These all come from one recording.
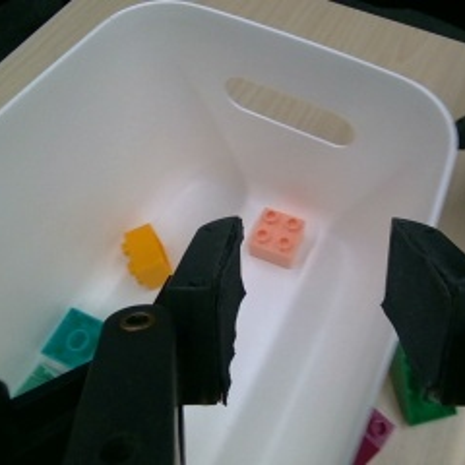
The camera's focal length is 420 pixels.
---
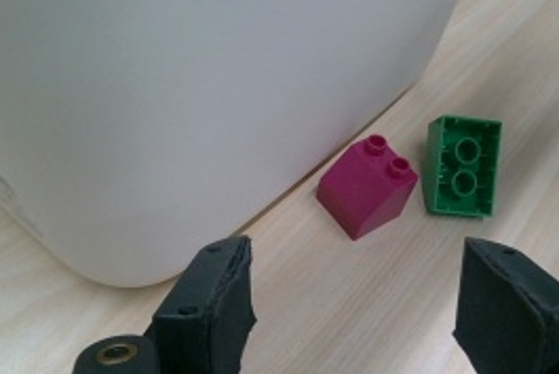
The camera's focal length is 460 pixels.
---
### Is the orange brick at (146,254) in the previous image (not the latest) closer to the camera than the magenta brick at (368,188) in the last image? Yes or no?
No

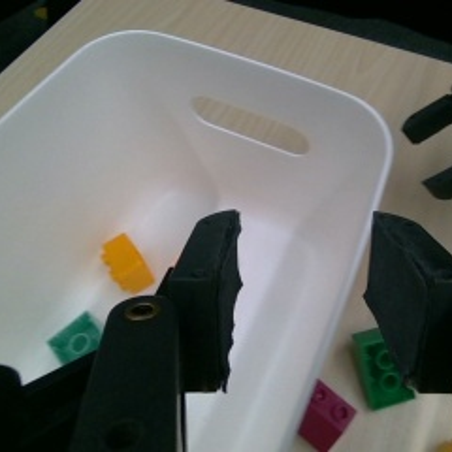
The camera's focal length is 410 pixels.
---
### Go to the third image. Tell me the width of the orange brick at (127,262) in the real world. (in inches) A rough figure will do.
1 inch

